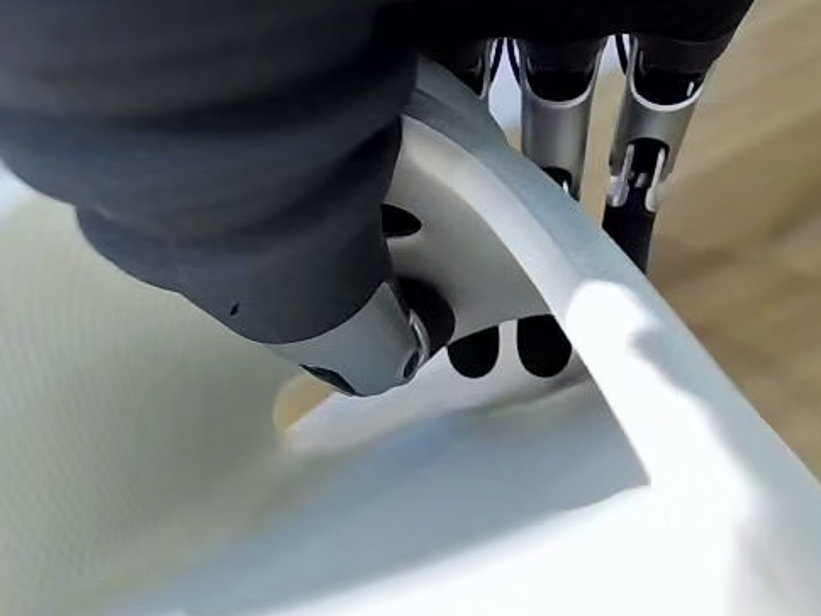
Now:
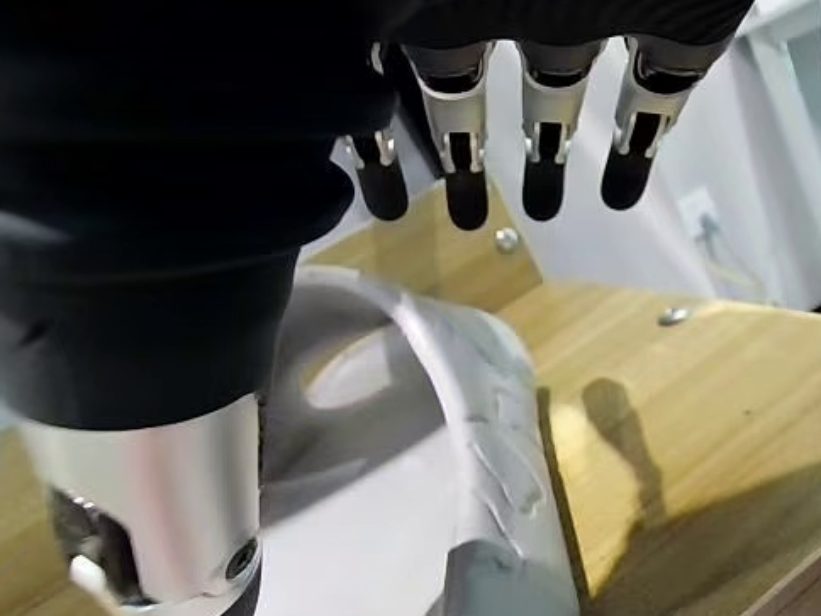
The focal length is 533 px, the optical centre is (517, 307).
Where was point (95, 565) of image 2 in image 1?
moved
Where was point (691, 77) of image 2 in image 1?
on the gripper
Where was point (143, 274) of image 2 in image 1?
on the gripper
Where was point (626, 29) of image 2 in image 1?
on the gripper
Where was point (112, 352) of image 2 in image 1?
on the gripper
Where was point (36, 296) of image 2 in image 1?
on the gripper
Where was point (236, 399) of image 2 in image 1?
on the gripper
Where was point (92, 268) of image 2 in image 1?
on the gripper
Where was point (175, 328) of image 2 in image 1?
on the gripper
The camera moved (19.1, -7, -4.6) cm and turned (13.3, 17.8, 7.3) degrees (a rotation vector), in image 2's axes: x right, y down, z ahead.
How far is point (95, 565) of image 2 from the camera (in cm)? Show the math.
In image 1: it moved, so can't triangulate
Depth by eye ≈ 6.5 cm
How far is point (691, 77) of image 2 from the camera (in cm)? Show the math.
In image 1: it moves with the camera, so can't triangulate
Depth by eye ≈ 12.1 cm
